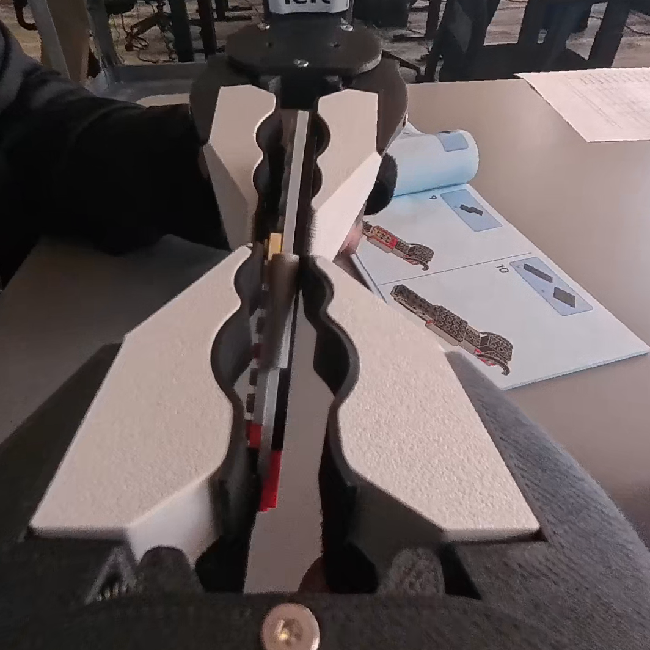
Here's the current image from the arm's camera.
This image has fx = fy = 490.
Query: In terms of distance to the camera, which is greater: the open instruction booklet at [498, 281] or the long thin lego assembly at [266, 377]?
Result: It would be the open instruction booklet.
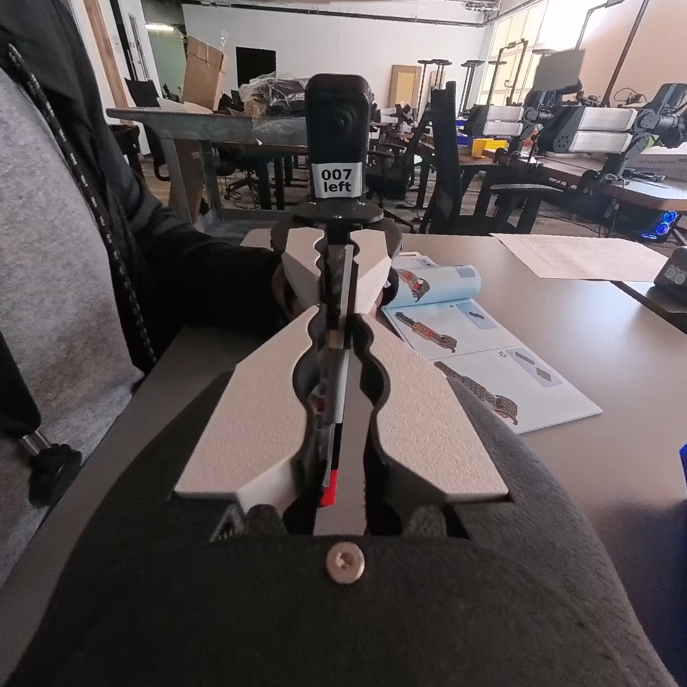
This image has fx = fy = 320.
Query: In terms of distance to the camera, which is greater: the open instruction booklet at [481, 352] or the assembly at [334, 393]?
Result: It would be the open instruction booklet.
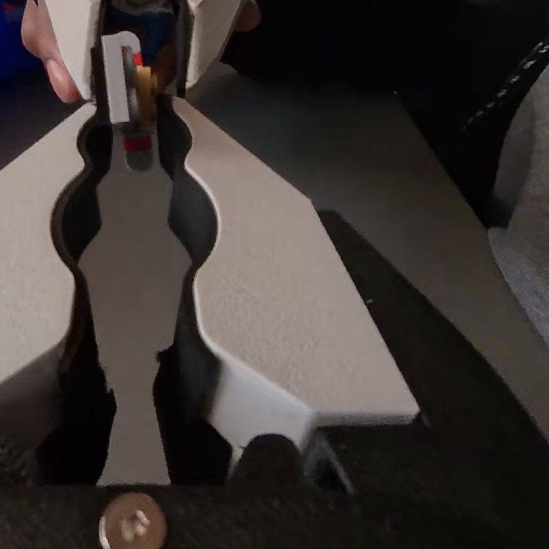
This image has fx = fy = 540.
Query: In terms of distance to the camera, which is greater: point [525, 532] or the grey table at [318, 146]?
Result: It would be the grey table at [318, 146].
